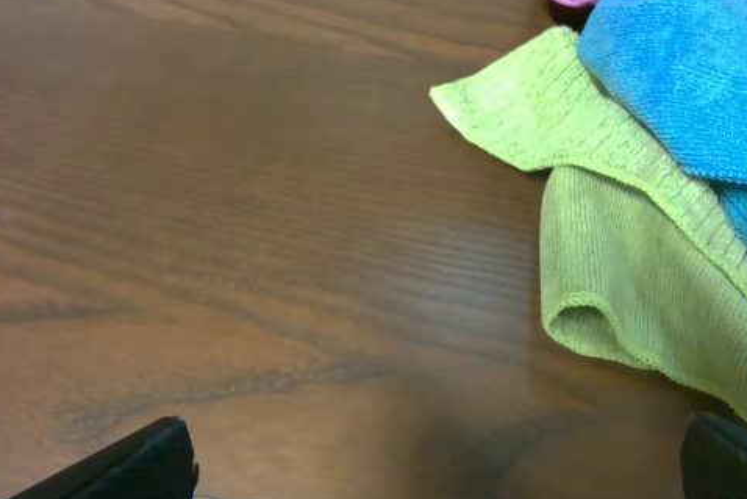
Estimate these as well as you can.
<question>Left of the end effector or right of it, where's the lime green cloth near (669, 304)?</question>
<answer>Right</answer>
<question>How far forward until the jaws are level with the lime green cloth near (669, 304), in cm?</question>
<answer>Approx. 10.0 centimeters</answer>
